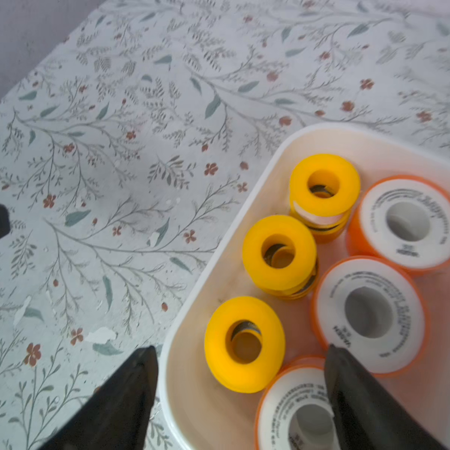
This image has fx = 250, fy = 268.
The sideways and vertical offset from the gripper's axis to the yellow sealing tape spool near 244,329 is 0.3 centimetres to the right and 8.2 centimetres down.
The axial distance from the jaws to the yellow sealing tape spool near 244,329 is 8.8 centimetres.
